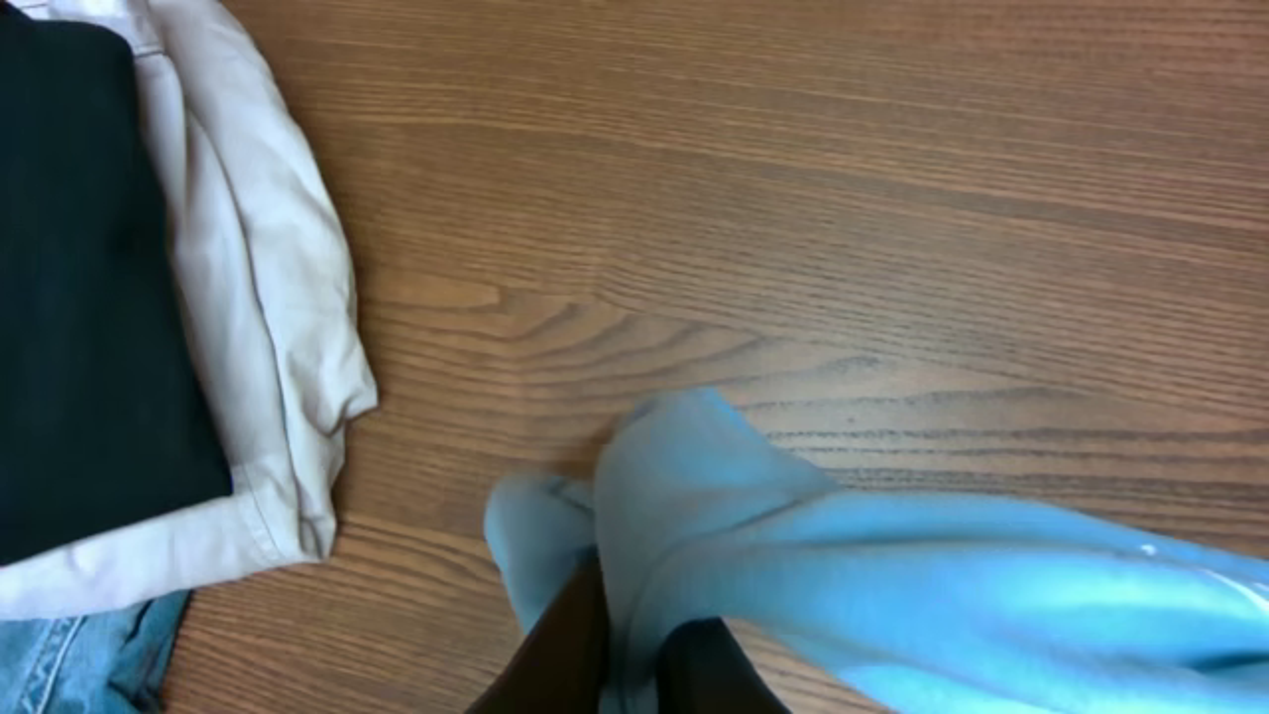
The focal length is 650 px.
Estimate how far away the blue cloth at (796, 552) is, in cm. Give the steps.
True size ≈ 32.4 cm
Edges: (492, 552), (1226, 552)
Size in pixels = 1226 − 492 = 734 px
Depth = focal length × true size / size in pixels = 650 × 32.4 / 734 = 28.7 cm
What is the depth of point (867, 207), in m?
0.321
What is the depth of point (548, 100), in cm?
34.5
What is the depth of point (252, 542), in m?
0.273
